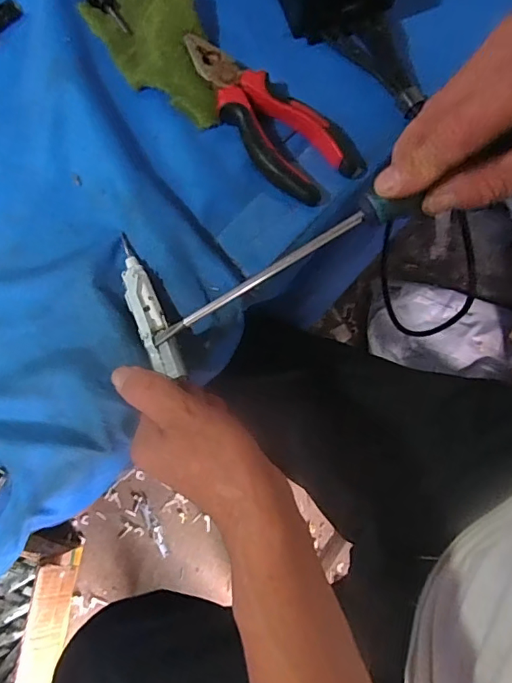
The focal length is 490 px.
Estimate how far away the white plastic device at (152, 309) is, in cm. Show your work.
Opposite edges: (122, 237), (178, 379)
Actual size parallel to the image plane ≈ 9.9 cm
Size in the image = √((178 − 122)² + (379 − 237)²) = 153 px
Depth = focal length × actual size ÷ size in the image = 490 × 9.9 ÷ 153 = 31.7 cm
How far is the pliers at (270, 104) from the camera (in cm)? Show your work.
Opposite edges: (183, 38), (364, 172)
Actual size parallel to the image plane ≈ 16.2 cm
Size in the image = √((364 − 183)² + (172 − 38)²) = 225 px
Depth = focal length × actual size ÷ size in the image = 490 × 16.2 ÷ 225 = 35.3 cm
